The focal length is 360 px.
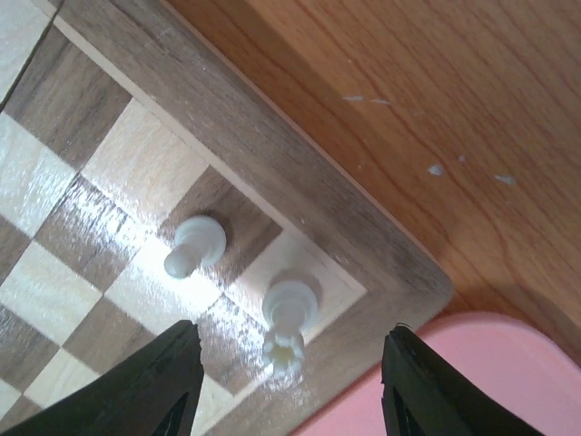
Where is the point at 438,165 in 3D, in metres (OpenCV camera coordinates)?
(0.052, -0.018, 0.124)

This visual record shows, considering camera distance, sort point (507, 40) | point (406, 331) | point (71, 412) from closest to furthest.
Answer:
point (71, 412) < point (406, 331) < point (507, 40)

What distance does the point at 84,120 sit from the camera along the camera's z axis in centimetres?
10.5

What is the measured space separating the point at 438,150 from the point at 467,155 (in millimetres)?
10

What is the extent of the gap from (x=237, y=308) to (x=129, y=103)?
0.236 ft

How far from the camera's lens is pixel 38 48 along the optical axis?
0.101 meters

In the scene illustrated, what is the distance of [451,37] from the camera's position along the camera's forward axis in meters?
0.113

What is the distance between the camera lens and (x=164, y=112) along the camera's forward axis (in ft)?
0.337

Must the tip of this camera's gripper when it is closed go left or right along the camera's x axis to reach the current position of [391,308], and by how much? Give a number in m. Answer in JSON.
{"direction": "right", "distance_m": 0.031}

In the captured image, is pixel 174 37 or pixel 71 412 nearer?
pixel 71 412

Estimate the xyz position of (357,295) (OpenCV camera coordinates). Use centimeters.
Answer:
(2.1, 2.5, 11.4)

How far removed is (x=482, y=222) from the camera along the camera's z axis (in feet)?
0.420

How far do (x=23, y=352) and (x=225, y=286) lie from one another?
86 mm

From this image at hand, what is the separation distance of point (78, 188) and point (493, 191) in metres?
0.139

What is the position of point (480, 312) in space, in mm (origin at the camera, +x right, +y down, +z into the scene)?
(74, 37, 137)

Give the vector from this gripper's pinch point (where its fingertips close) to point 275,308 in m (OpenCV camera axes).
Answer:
(-0.006, -0.006, 0.014)

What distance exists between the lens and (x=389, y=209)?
0.426 feet

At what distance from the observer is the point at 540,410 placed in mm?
143

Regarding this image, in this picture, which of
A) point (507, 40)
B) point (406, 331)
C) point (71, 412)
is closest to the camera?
point (71, 412)

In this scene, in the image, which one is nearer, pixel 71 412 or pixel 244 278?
pixel 71 412

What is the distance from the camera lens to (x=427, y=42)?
114 millimetres

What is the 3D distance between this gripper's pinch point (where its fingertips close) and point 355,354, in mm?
35

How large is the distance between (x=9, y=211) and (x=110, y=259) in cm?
3.6

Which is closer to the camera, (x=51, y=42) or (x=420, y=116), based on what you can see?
(x=51, y=42)

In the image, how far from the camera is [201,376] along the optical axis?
3.75 inches

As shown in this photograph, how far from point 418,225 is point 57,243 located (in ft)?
0.412

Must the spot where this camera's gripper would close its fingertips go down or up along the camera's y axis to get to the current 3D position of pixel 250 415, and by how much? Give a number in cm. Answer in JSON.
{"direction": "down", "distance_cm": 4.0}
